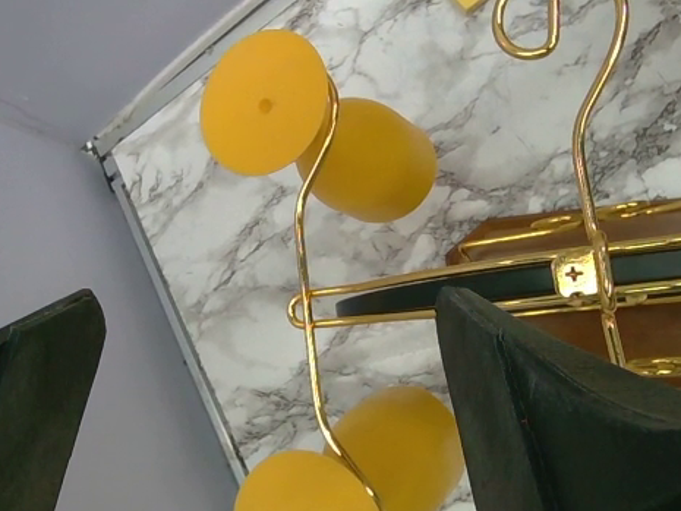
Q: How far into the scene is point column 98, row 390, counting from the camera?
[1] 776 millimeters
[2] 491 millimeters
A: [2]
Q: Point column 6, row 44 vs point column 631, row 277: is the first one farther from the camera?
[1] Yes
[2] No
A: [1]
Q: the depth at point column 167, row 297?
[1] 331 millimeters
[2] 607 millimeters
[3] 1114 millimeters
A: [2]
Q: I want to know how far point column 261, row 278 is from the camera.
[1] 353 millimeters
[2] 560 millimeters
A: [2]
Q: Does point column 486, row 375 fall at a range of less than 80 millimeters from the camera?
[1] No
[2] Yes
A: [1]
